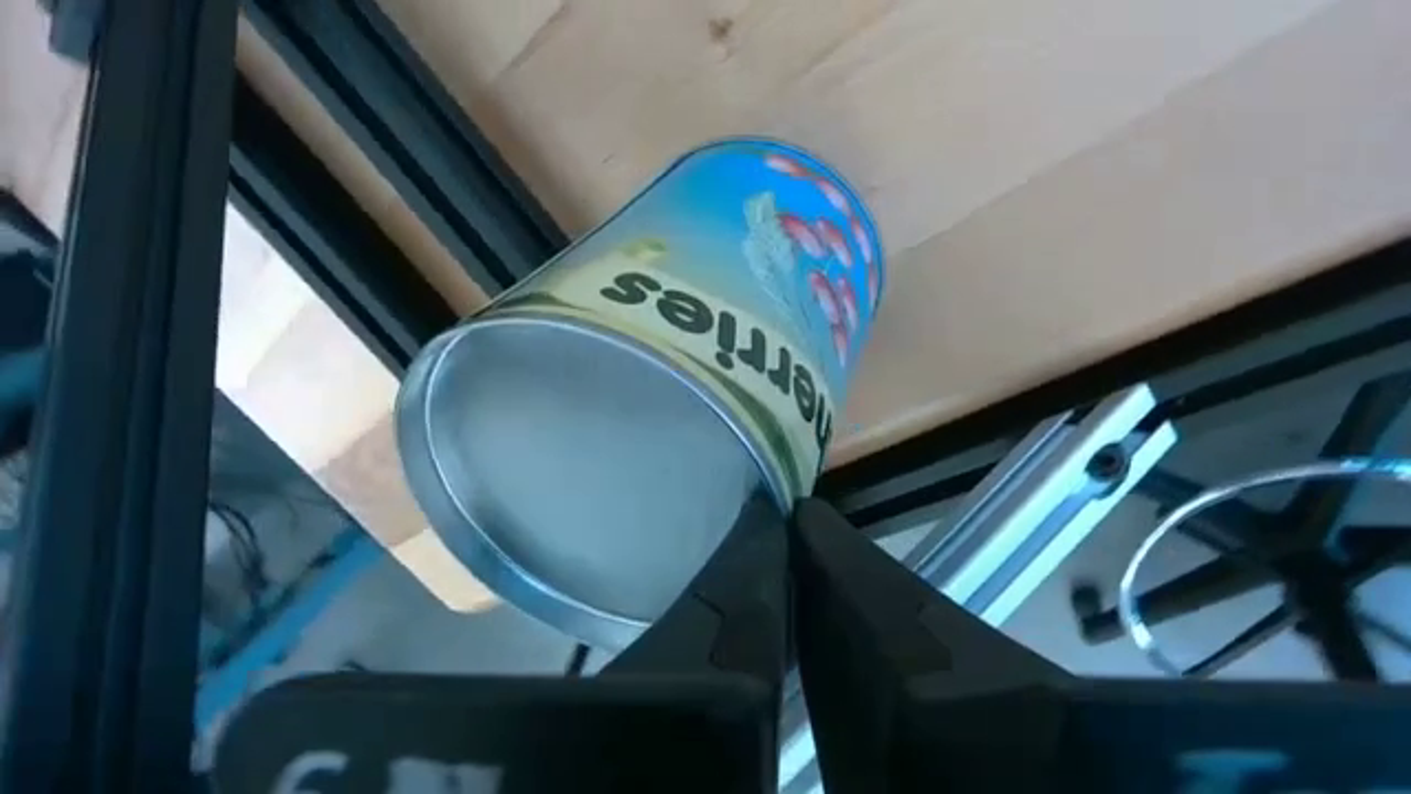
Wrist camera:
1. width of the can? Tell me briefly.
Around 48 mm across.
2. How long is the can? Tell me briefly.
close to 108 mm
